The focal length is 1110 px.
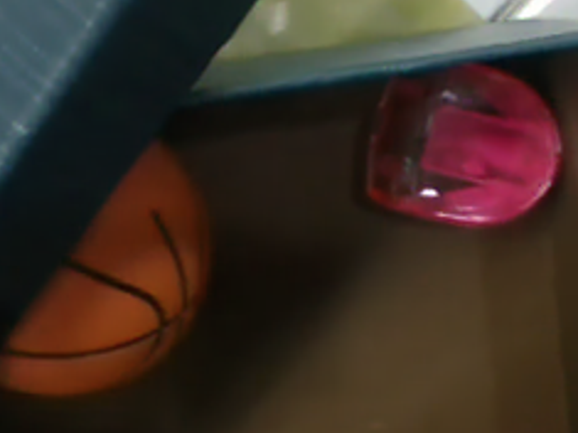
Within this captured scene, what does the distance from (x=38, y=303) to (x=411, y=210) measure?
0.324 ft

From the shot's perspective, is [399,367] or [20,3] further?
[399,367]

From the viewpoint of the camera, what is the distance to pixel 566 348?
10.83 inches

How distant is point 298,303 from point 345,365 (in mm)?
20

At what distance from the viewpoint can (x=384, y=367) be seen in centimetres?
27.5

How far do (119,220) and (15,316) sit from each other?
0.092 ft

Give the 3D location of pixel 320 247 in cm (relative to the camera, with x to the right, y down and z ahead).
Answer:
(0.8, 0.7, 26.8)

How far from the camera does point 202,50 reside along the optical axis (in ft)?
0.57

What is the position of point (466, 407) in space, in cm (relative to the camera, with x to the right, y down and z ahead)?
(4.4, 4.8, 27.8)

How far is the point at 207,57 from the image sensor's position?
6.85 inches

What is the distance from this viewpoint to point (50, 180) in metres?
0.17

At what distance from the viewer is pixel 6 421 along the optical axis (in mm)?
274

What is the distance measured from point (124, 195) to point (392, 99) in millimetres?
76

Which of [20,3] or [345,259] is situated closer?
[20,3]

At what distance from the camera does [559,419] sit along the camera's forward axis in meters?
0.28

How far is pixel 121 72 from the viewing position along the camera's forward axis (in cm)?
16.2

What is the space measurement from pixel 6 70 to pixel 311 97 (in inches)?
4.43

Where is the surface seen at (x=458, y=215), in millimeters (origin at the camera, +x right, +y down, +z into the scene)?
(39, 0, 253)

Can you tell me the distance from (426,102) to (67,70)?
0.11 metres

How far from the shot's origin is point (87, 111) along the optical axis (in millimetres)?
163

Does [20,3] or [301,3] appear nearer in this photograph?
[20,3]
